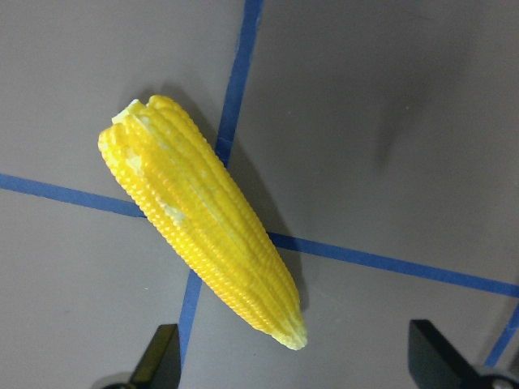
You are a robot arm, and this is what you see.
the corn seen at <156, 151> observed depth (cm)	18.5
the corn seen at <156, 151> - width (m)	0.048
